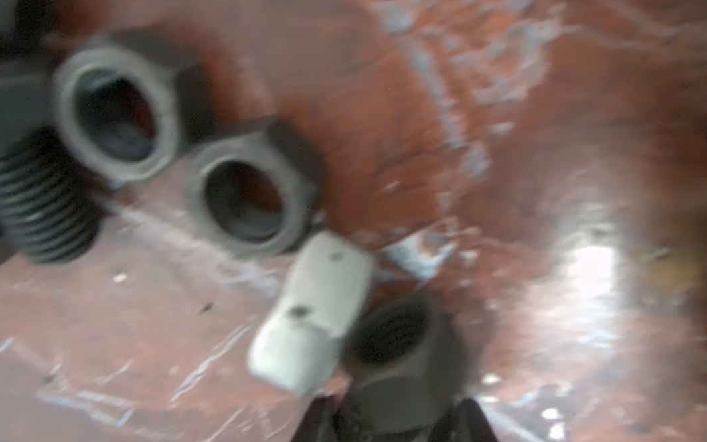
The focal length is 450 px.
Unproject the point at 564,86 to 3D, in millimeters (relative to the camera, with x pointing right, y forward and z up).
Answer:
(34, 68, 20)

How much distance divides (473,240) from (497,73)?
0.03 meters

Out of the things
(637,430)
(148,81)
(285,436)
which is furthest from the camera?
(285,436)

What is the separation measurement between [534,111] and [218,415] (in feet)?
0.33

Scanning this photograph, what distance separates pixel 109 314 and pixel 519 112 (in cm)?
9.9

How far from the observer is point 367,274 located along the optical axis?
0.07 metres

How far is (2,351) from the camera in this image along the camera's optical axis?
126mm

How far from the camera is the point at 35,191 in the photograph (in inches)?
3.31

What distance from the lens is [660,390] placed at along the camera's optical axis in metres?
0.09

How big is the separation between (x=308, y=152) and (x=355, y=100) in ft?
0.04

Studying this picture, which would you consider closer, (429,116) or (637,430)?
(429,116)

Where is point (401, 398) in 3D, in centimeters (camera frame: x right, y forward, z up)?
(0.9, 8.4, -2.9)

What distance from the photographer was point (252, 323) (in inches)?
4.14

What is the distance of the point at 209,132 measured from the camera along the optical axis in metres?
0.08

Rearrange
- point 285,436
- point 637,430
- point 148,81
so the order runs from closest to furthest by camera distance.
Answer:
point 148,81, point 637,430, point 285,436

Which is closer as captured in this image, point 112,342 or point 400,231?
point 400,231

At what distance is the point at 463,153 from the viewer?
7.7 centimetres

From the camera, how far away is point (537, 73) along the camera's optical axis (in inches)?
2.67

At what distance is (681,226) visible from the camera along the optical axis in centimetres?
7.4

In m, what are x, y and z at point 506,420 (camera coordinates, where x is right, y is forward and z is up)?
(0.035, 0.103, -0.041)

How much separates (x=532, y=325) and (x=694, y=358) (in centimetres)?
3.3

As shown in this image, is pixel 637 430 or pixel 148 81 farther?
pixel 637 430

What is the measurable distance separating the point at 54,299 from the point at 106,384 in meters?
0.02
